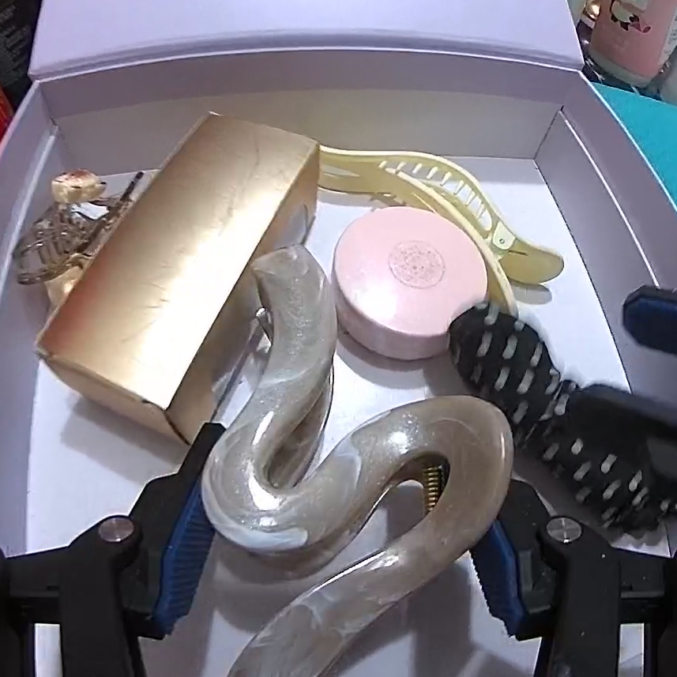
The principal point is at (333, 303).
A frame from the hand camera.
What are the camera-frame x, y, z coordinates of the pink round compact, in cm? The axes are x right, y down, z forward. 2.3, -1.1, 14.8
